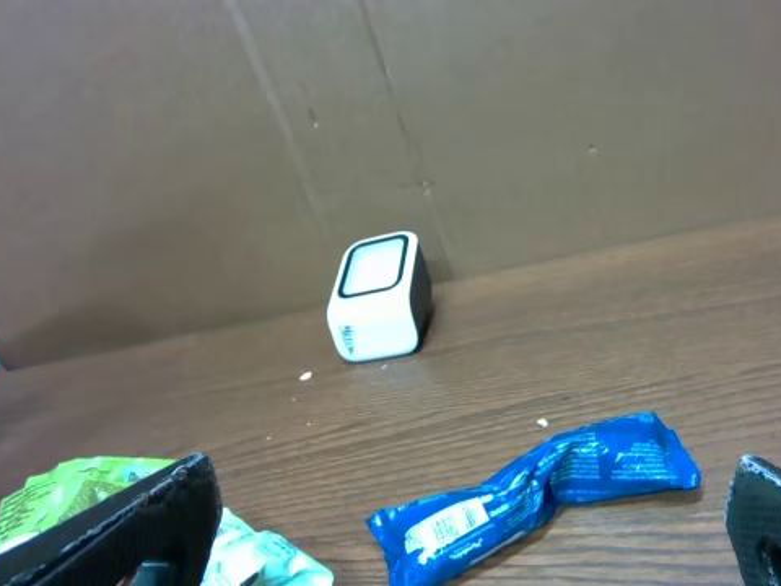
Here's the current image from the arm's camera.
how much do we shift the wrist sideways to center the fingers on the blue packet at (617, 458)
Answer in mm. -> 82 mm to the right
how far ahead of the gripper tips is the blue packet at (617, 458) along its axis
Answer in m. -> about 0.161 m
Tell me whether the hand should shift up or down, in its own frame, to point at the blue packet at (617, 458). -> down
